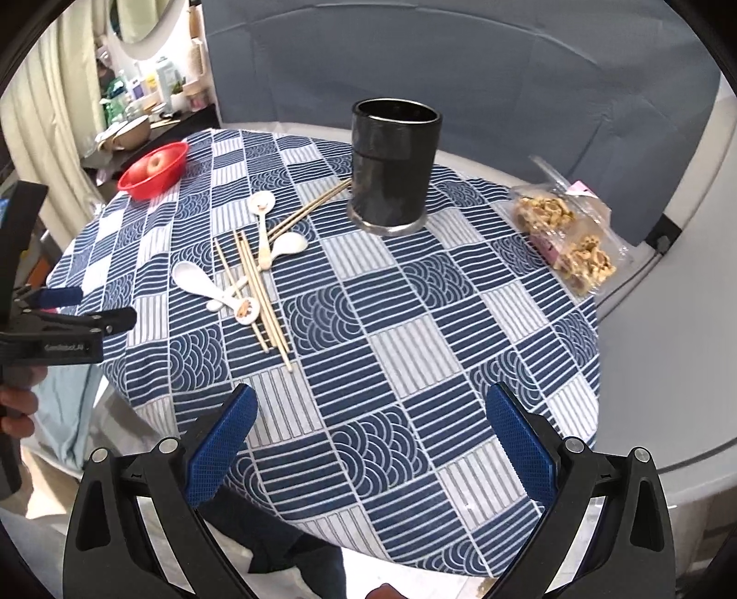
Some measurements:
Input: The spot at (x=163, y=276) or the patterned tablecloth at (x=415, y=369), farther from camera?
a) the patterned tablecloth at (x=415, y=369)
b) the spot at (x=163, y=276)
Output: b
Input: Distance from camera: which is greater, the spot at (x=514, y=217) or the spot at (x=373, y=444)?
a) the spot at (x=373, y=444)
b) the spot at (x=514, y=217)
Output: b
Input: Checking: how far is the spot at (x=461, y=185) from my camera right now?
a) 21.8cm
b) 45.9cm
c) 10.3cm
d) 4.9cm
Output: b
Input: Would you say the spot at (x=283, y=174) sits under 60cm away from the camera?
a) Yes
b) No
Output: a
Input: Quick one: depth of the spot at (x=212, y=243)?
a) 35.5cm
b) 24.7cm
Output: a
